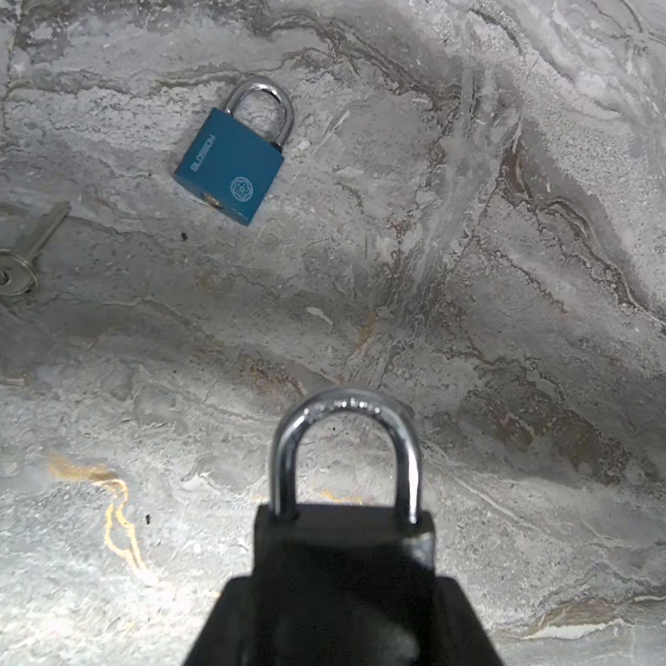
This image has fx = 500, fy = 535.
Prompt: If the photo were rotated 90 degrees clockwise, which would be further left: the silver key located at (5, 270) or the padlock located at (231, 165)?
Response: the silver key

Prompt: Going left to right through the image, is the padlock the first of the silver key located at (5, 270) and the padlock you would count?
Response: no

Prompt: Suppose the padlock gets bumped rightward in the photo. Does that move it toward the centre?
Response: yes

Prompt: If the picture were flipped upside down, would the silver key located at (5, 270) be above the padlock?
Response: yes

